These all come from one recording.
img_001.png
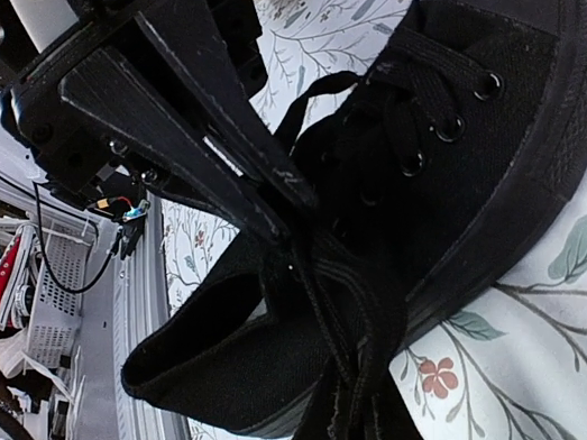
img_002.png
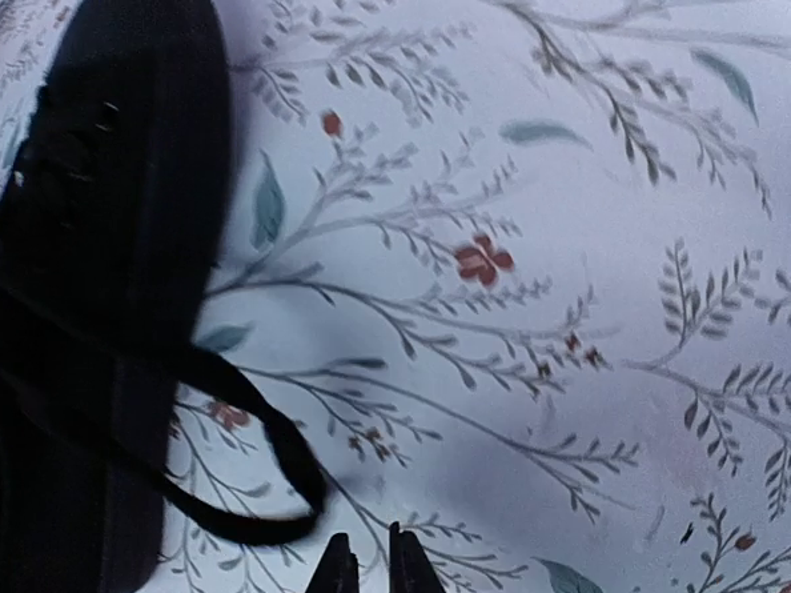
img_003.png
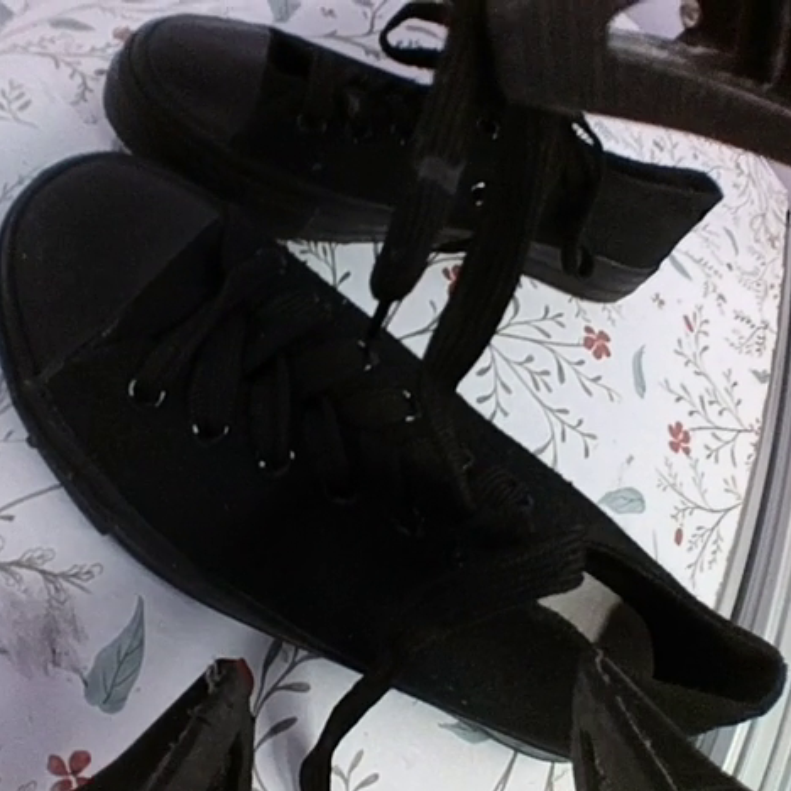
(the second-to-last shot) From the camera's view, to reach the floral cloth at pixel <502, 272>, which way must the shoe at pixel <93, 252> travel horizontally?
Right.

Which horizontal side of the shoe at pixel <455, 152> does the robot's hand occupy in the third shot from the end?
Left.

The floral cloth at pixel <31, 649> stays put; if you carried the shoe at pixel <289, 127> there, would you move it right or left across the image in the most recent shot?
Left.

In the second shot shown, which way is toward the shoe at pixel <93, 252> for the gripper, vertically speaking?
Up.

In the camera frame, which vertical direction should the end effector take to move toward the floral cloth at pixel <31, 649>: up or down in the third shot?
Down.

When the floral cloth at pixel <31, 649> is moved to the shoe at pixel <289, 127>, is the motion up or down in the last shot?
Up.

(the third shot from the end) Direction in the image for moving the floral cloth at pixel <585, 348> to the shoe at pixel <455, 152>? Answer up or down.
Up.

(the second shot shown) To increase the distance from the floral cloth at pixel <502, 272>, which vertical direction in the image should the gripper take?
Down.

